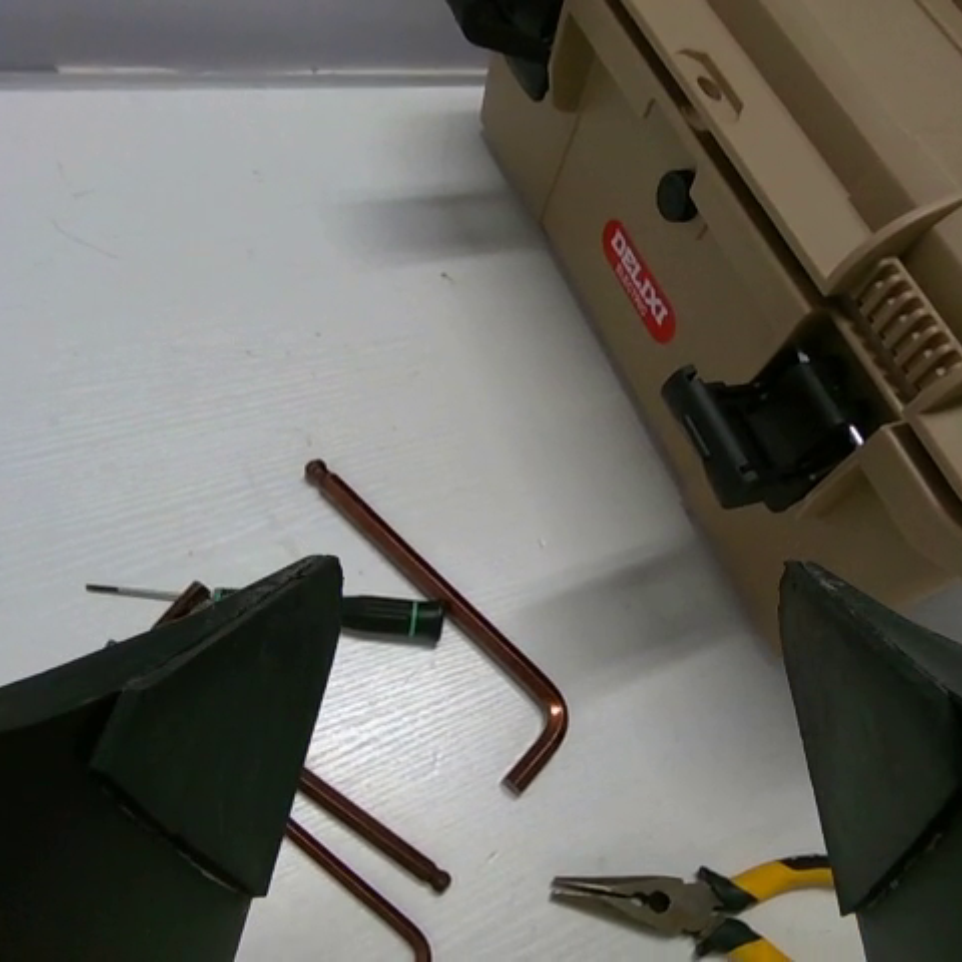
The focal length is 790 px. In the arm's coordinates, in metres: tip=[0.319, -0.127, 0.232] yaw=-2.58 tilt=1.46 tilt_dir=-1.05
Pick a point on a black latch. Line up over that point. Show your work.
Black latch: pixel (770, 435)
Going straight down, the gripper lands at: (400, 799)
Gap right in the picture ~ 0.099 m
Gap up in the picture ~ 0.103 m
Picture right, in the arm's axes = (cos(yaw), sin(yaw)) = (cos(-2.58), sin(-2.58)) = (-0.846, -0.533)
Picture up, in the arm's axes = (-sin(yaw), cos(yaw)) = (0.533, -0.846)
Move = gap right * picture right + gap up * picture up = 0.099 * (-0.846, -0.533) + 0.103 * (0.533, -0.846) = (-0.029, -0.140) m
Target = tip + move = (0.319, -0.127) + (-0.029, -0.140) = (0.290, -0.267) m
Distance to move = sqrt((-0.029)**2 + (-0.140)**2) = 0.143 m
Already lined up (within 0.02 m)? 0.143 >= 0.02, so no
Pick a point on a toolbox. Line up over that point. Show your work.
Toolbox: pixel (900, 269)
Going straight down, the gripper lands at: (400, 799)
Gap right in the picture ~ 0.122 m
Gap up in the picture ~ 0.139 m
Picture right, in the arm's axes = (cos(yaw), sin(yaw)) = (cos(-2.58), sin(-2.58)) = (-0.846, -0.533)
Picture up, in the arm's axes = (-sin(yaw), cos(yaw)) = (0.533, -0.846)
Move = gap right * picture right + gap up * picture up = 0.122 * (-0.846, -0.533) + 0.139 * (0.533, -0.846) = (-0.029, -0.183) m
Target = tip + move = (0.319, -0.127) + (-0.029, -0.183) = (0.290, -0.310) m
Distance to move = sqrt((-0.029)**2 + (-0.183)**2) = 0.185 m
Already lined up (within 0.02 m)? 0.185 >= 0.02, so no
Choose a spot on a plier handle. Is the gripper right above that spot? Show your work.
Plier handle: pixel (700, 910)
Going straight down, the gripper lands at: (400, 799)
Gap right in the picture ~ 0.129 m
Gap up in the picture ~ -0.039 m
Picture right, in the arm's axes = (cos(yaw), sin(yaw)) = (cos(-2.58), sin(-2.58)) = (-0.846, -0.533)
Picture up, in the arm's axes = (-sin(yaw), cos(yaw)) = (0.533, -0.846)
Move = gap right * picture right + gap up * picture up = 0.129 * (-0.846, -0.533) + (-0.039) * (0.533, -0.846) = (-0.130, -0.036) m
Target = tip + move = (0.319, -0.127) + (-0.130, -0.036) = (0.189, -0.163) m
Distance to move = sqrt((-0.130)**2 + (-0.036)**2) = 0.135 m
Lined up (within 0.02 m)? 0.135 >= 0.02, so no
